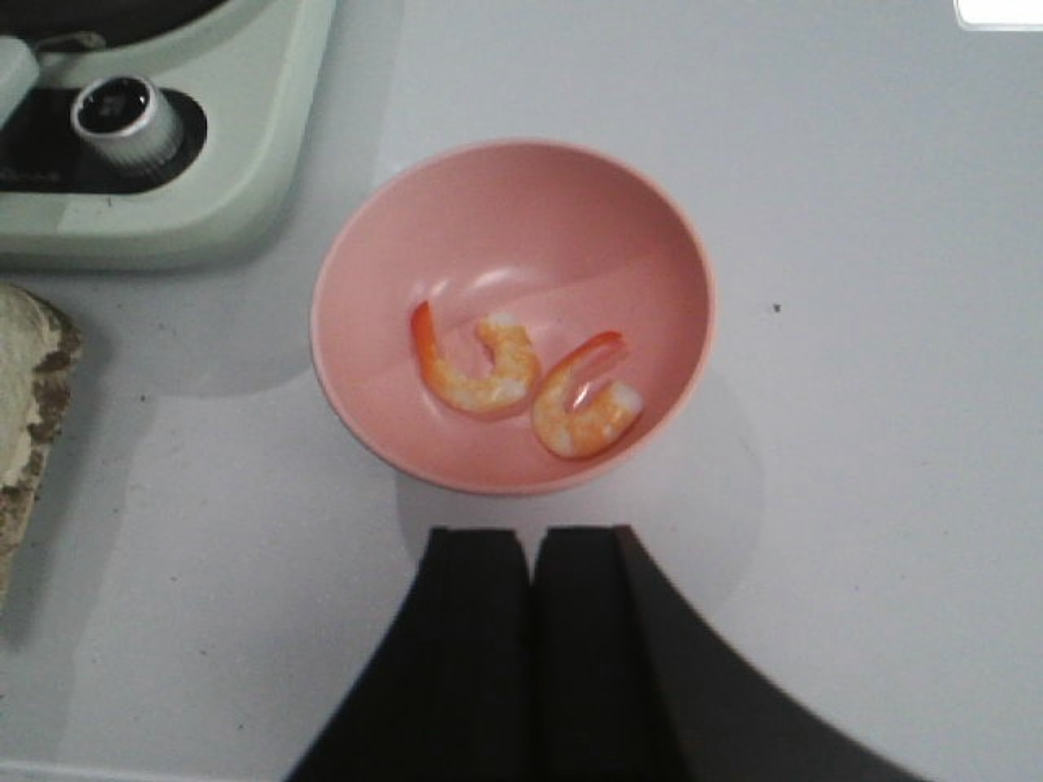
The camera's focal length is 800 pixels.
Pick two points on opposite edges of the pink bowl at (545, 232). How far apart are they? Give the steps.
True size ≈ 13.4 cm
Edges: (312, 317), (712, 317)
Size in pixels = 712 - 312 = 400 px
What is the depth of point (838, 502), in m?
0.289
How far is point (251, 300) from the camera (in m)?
0.344
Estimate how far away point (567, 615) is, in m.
0.094
